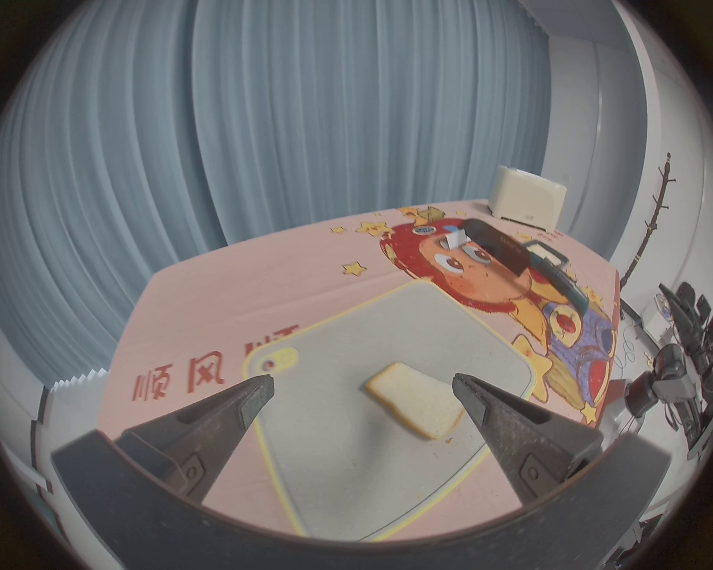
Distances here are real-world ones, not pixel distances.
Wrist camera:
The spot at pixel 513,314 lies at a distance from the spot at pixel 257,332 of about 33.0 cm.
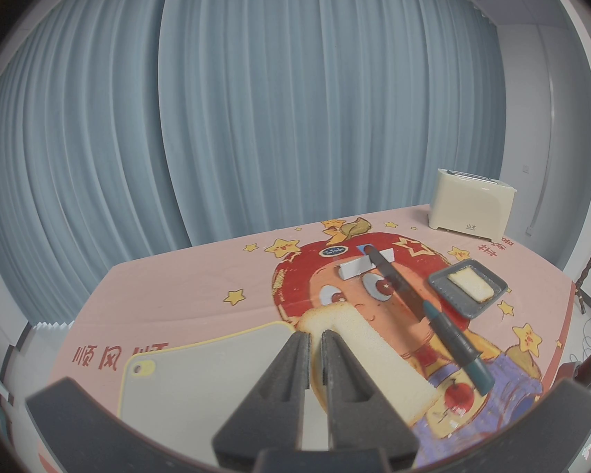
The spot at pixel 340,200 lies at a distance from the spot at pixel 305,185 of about 24.6 cm.
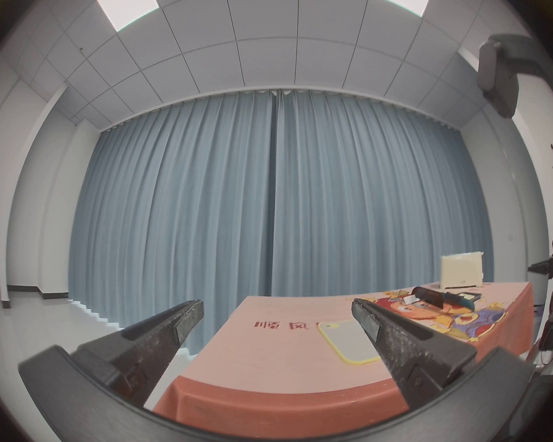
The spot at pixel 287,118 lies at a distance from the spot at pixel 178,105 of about 151.5 cm.
